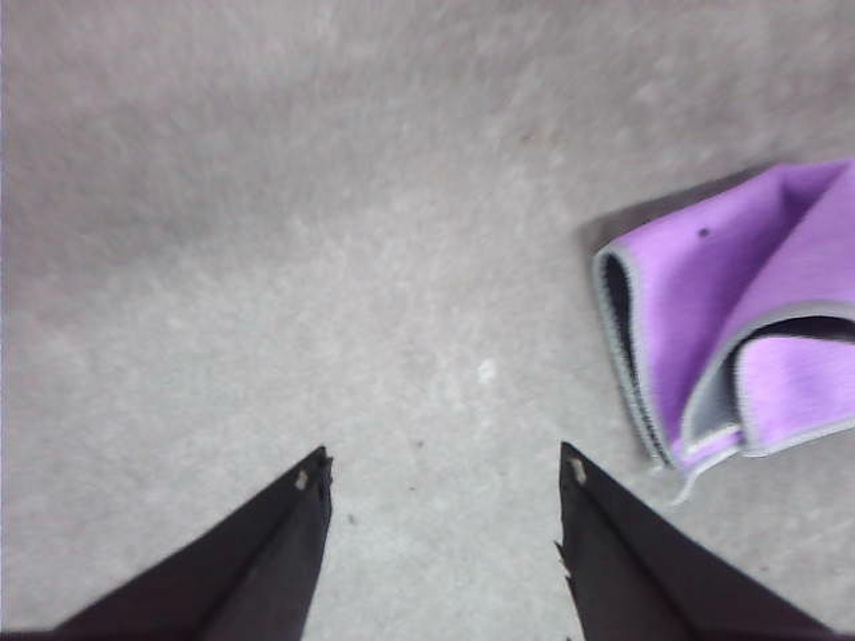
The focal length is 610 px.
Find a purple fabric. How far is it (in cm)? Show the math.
Location: (758, 257)
Edges: (719, 196), (777, 448)
Size in pixels = sqrt((777 - 719)^2 + (448 - 196)^2) = 259 px
Real size: about 12.5 cm
Depth = focal length * real size / size in pixels = 610 * 12.5 / 259 = 29.4 cm
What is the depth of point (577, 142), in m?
0.28
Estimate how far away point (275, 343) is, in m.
0.25
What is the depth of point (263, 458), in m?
0.25
